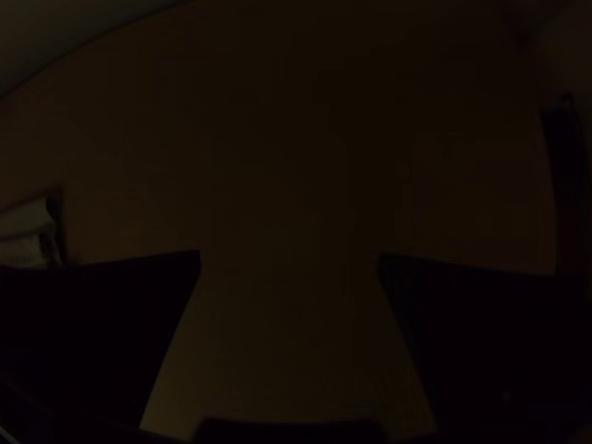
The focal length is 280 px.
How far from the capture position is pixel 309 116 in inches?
9.21

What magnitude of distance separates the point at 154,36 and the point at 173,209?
7.96 inches

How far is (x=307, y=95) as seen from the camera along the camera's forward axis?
0.764ft

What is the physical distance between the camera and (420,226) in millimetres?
233

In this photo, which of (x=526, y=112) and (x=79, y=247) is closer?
(x=526, y=112)

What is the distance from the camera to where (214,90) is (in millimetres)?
238

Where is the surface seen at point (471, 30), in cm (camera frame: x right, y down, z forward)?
(20.2, -20.7, 21.6)

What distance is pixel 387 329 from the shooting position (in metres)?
0.239

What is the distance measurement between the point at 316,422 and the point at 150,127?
0.354 meters

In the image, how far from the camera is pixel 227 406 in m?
0.254

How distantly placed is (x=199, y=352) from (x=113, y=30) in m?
0.401

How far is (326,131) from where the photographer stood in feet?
0.767

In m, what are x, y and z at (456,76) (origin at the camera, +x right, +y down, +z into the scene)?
(0.163, -0.140, 0.222)

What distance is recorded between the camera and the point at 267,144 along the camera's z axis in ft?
0.779

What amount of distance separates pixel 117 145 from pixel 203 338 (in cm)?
21.7

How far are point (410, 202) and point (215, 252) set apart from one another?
178mm

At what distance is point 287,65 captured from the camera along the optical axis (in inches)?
9.15

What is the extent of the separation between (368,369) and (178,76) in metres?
0.347

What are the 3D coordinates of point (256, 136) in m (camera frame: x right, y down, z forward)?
(-0.035, -0.075, 0.238)
